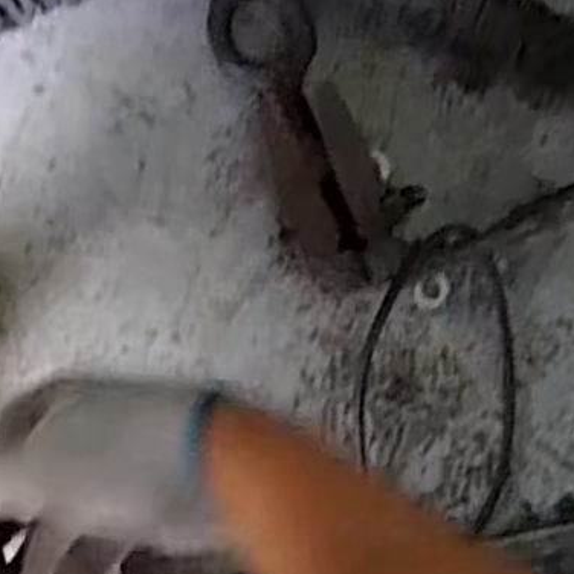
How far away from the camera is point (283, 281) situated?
62.3cm

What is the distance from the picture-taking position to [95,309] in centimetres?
60.8

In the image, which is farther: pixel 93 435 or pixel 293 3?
pixel 293 3

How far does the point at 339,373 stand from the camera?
0.62 metres

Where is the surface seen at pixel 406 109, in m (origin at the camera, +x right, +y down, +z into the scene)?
(0.074, -0.110, 0.643)

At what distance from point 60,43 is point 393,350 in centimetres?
27.3

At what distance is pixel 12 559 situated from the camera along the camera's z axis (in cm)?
48.5

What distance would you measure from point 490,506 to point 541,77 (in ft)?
0.87

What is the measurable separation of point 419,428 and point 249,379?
0.11 metres

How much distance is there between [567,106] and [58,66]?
1.027 ft

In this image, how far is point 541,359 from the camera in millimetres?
640

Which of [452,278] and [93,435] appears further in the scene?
[452,278]

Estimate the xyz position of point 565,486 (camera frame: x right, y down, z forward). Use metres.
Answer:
(0.173, 0.124, 0.633)

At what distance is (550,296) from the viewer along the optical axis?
0.64m

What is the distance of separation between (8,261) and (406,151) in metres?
0.25

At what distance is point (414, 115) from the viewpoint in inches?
25.35

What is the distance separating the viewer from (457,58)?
0.64 metres

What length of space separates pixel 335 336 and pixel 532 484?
0.15m

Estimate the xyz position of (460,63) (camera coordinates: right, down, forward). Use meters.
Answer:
(0.106, -0.137, 0.636)

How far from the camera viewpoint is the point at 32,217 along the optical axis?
2.000 ft
